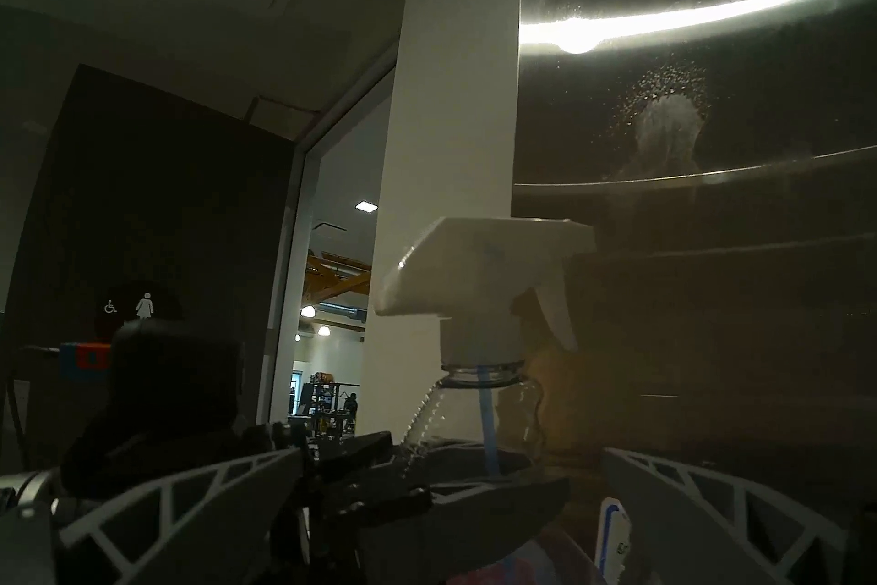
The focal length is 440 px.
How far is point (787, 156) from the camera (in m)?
0.18
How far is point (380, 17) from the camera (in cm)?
146.2
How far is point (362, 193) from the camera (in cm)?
313.5
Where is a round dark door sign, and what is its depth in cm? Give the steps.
Position in the image: (141, 299)
Edges: (94, 319), (174, 294)
Apparent size = sqrt((174 - 94)**2 + (319 - 294)**2) = 84 px
True size ~ 28.0 cm
Depth = focal length * true size / apparent size = 440 * 28.0 / 84 = 146.7 cm
